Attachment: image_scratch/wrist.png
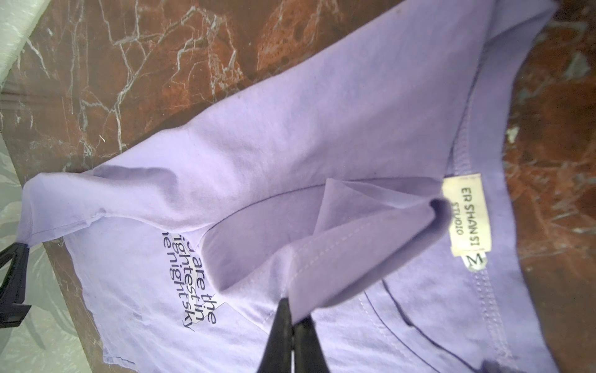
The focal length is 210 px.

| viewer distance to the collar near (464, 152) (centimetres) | 10.7 |
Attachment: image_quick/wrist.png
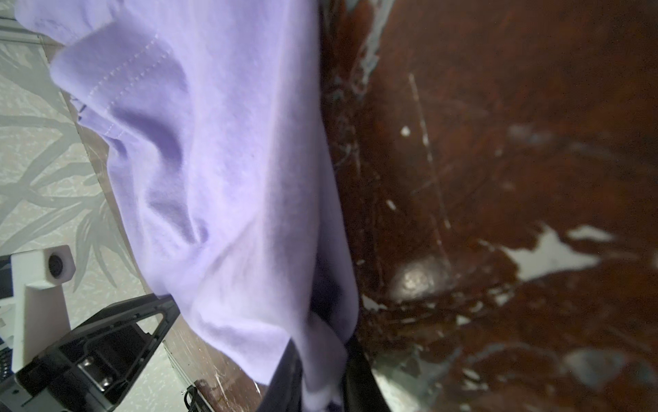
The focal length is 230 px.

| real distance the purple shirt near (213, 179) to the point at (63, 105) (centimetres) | 73.1 |
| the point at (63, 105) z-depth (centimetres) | 52.9 |
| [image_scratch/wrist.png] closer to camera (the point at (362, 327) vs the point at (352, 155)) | point at (352, 155) |
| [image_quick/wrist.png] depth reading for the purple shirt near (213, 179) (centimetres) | 9.0 |
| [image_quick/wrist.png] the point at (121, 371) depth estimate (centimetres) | 19.4 |
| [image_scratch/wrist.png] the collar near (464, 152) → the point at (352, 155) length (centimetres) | 5.5 |
